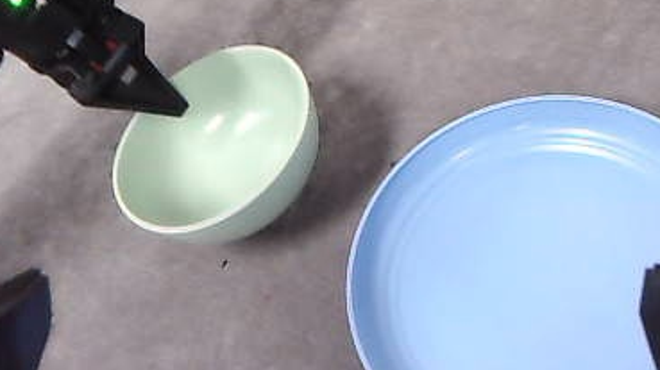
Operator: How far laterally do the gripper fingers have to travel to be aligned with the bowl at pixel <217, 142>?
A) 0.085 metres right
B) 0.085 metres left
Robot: B)
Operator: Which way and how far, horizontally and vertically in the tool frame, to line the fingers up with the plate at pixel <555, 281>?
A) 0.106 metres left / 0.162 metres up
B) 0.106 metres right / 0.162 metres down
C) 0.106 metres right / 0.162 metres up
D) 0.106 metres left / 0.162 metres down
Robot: B)
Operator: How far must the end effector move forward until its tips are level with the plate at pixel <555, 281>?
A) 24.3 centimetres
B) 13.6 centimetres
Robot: A)
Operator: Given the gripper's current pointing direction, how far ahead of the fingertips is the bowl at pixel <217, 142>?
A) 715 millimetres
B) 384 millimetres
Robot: B)
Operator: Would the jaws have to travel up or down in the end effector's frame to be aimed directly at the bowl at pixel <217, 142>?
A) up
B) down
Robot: B)
